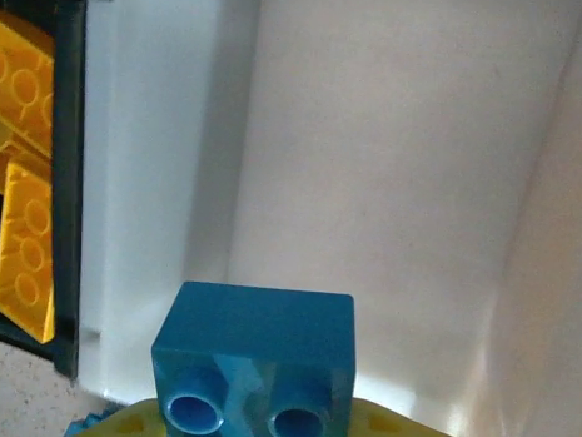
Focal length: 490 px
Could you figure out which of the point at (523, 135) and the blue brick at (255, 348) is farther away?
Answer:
point at (523, 135)
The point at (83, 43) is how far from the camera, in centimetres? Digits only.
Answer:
11.3
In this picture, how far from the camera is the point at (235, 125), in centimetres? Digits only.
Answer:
17.9
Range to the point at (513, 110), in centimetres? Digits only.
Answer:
16.0
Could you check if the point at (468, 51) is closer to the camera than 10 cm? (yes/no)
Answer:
no
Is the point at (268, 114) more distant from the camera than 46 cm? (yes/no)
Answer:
no
